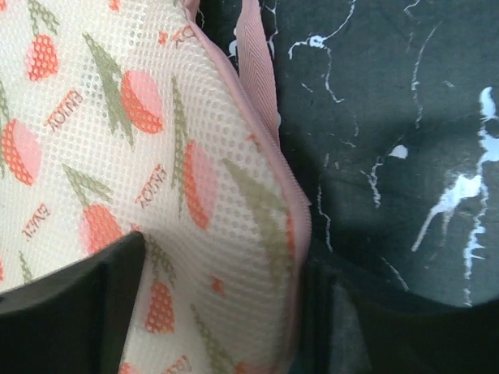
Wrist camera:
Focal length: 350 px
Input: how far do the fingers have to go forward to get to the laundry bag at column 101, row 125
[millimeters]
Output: About 33 mm
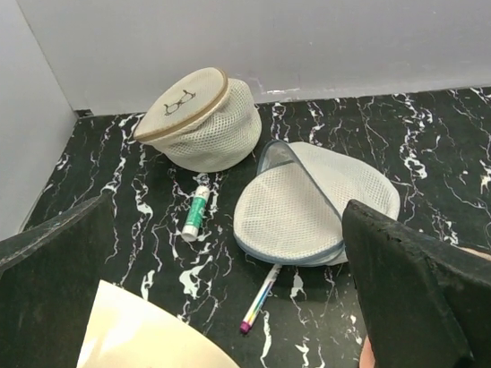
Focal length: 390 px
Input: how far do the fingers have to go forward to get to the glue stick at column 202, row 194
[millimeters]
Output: About 225 mm
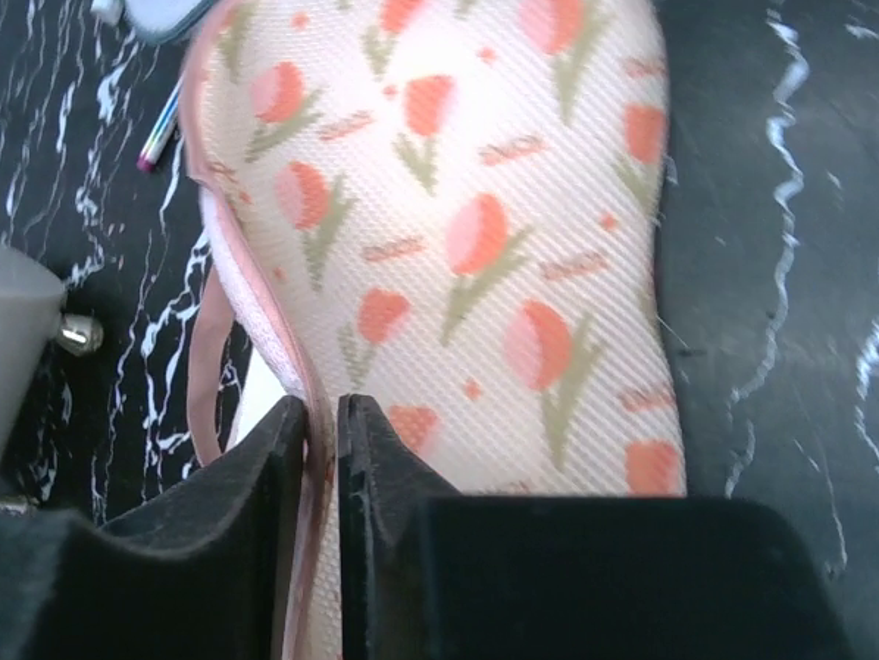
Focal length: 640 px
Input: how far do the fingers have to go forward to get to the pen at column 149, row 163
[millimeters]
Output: About 259 mm
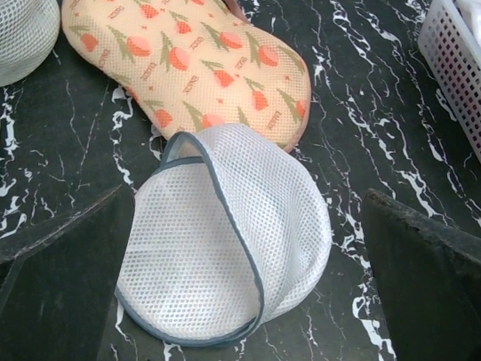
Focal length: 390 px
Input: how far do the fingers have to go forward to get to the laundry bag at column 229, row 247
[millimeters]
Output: About 74 mm
